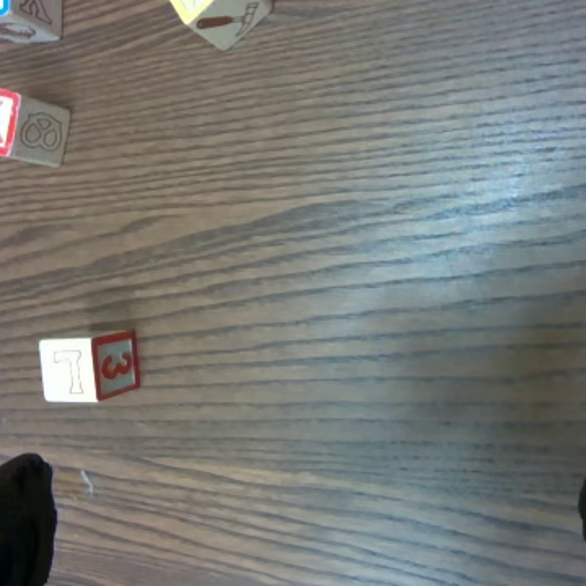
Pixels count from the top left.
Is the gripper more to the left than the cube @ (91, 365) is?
No.
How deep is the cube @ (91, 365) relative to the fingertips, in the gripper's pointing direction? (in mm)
127
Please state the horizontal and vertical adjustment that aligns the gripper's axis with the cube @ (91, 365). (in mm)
left: 107, down: 56
